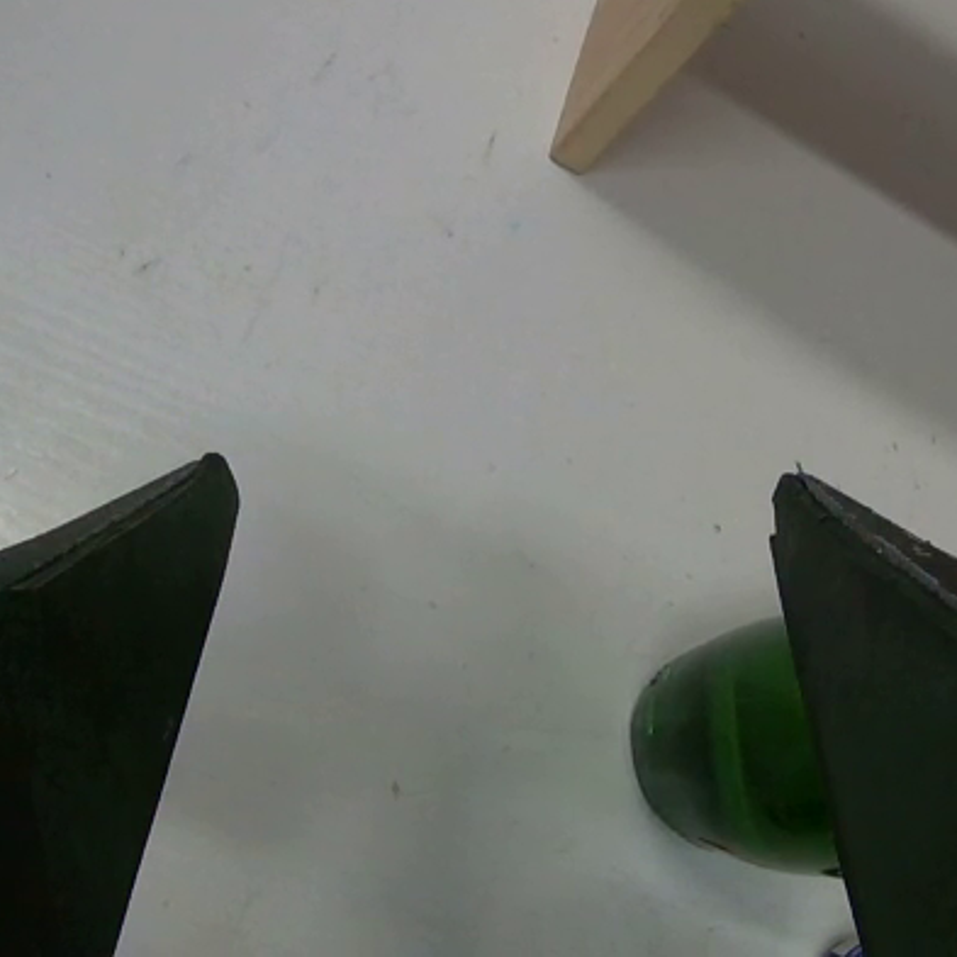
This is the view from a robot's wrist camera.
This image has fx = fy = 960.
The bottle near <726, 768> lies roughly 13.8 cm from the fingertips.
